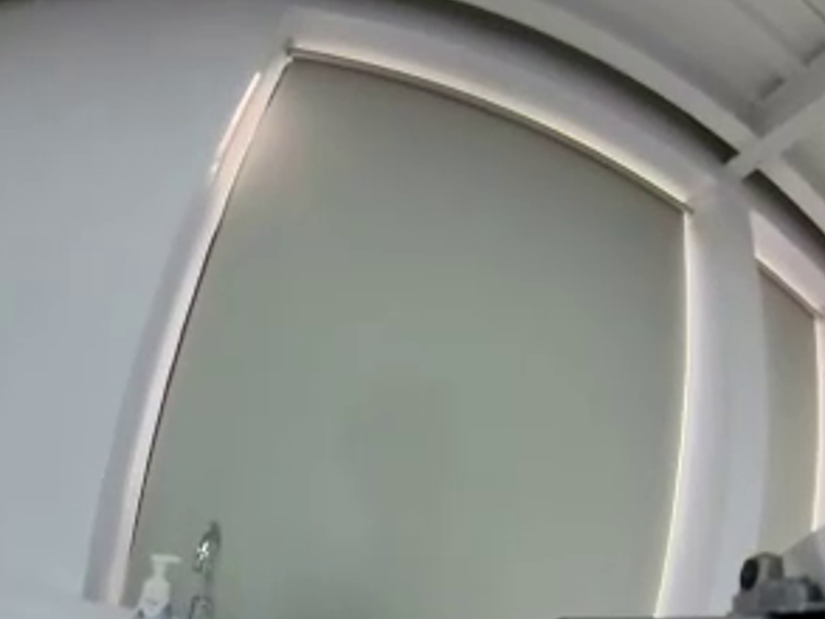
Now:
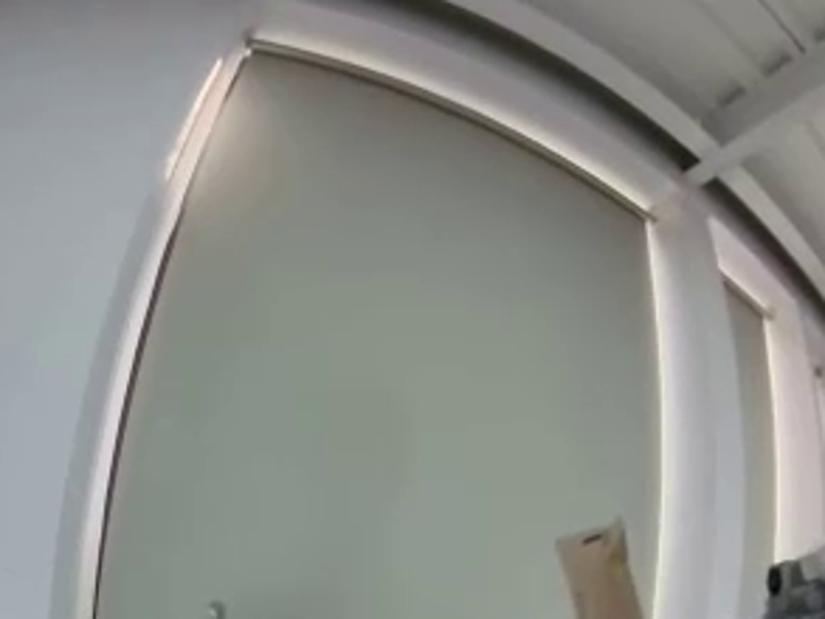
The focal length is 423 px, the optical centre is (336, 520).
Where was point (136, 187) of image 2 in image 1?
[185, 189]
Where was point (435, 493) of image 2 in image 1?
[434, 461]
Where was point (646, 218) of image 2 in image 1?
[683, 210]
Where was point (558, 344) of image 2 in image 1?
[576, 332]
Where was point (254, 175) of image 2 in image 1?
[294, 173]
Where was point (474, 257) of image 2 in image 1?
[496, 247]
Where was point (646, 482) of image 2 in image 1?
[661, 473]
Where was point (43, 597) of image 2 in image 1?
[91, 512]
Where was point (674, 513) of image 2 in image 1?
[689, 507]
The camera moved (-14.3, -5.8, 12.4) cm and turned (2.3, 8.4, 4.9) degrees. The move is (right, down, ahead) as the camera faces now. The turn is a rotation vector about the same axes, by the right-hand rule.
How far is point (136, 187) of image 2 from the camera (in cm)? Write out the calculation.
In image 1: (185, 189)
Lens distortion: too large to triangulate
Estimated depth ≈ 62.9 cm
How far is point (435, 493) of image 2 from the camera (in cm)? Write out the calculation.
In image 1: (434, 461)
Lens distortion: small
Without the rotation = (434, 461) rotated by (-2.3, -8.4, -4.9) degrees = (366, 474)
Shift in x = 366 - 435 = -69 px
Pixels from centre = 366 - 336 = 30 px
Depth = (focal length × move right - pixels from centre × move ahead) / shift = (423 × (-14.3) - 30 × 12.4) / (-69) = (-6048.9 - 372) / (-69) = -6420.9 / (-69) = 93.1 cm
